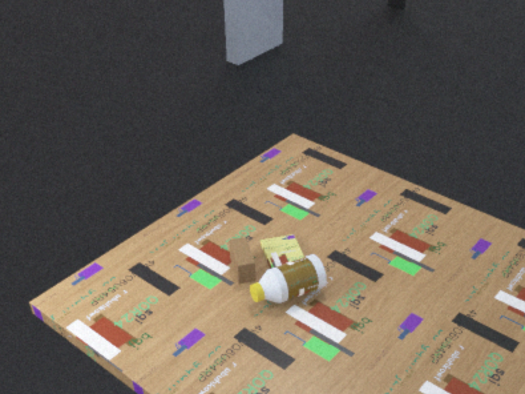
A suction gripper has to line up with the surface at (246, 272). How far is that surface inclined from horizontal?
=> ~90 deg.
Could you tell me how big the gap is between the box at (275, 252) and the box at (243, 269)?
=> ~3 cm.
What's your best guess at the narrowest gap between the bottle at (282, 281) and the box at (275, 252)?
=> ~2 cm.
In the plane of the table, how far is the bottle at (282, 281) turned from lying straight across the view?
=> ~27 deg.
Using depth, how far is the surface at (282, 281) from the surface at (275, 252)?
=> ~13 cm.
